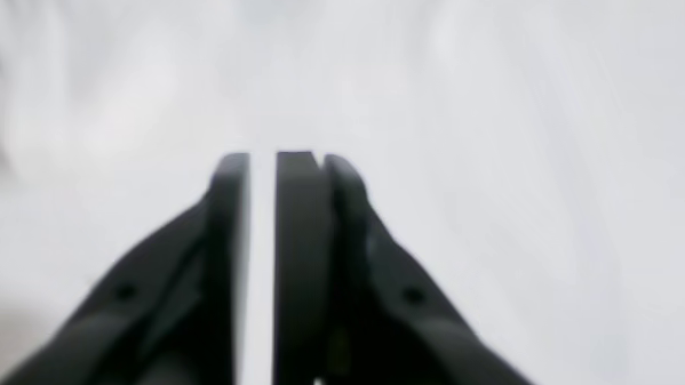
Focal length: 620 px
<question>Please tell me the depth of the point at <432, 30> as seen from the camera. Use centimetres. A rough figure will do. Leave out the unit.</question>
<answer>23</answer>
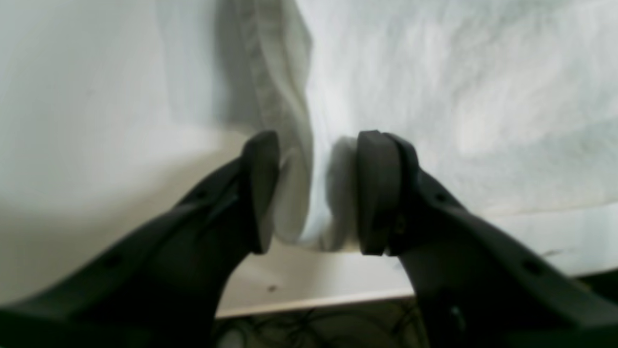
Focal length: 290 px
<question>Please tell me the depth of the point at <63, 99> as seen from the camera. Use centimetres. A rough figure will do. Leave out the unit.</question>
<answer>13</answer>
